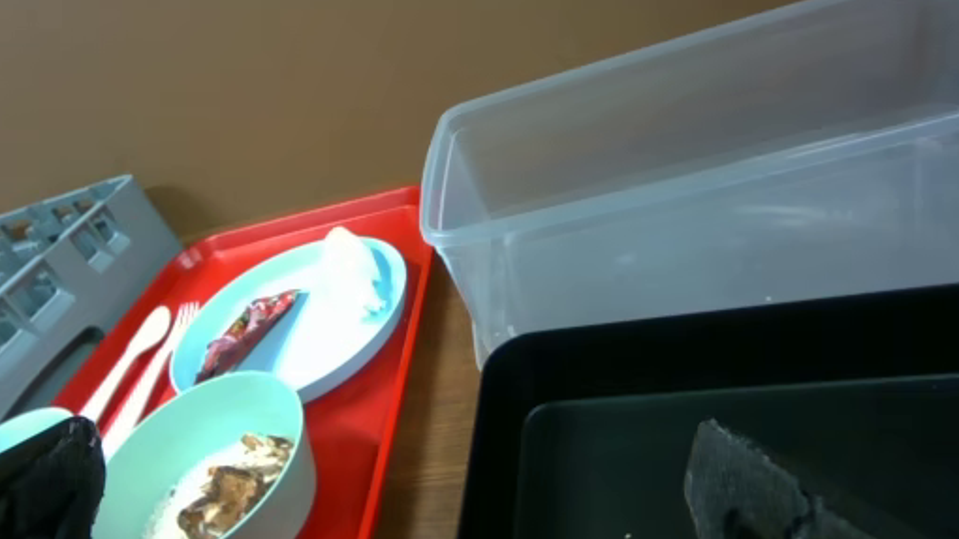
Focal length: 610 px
The mint green bowl located at (243, 402) sits 28.6 centimeters from the gripper's fingertips.
To be in line with the red tray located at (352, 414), the fingertips should slide 2.6 centimeters left.
The estimated depth of the red tray from the camera is 36.0 centimeters.
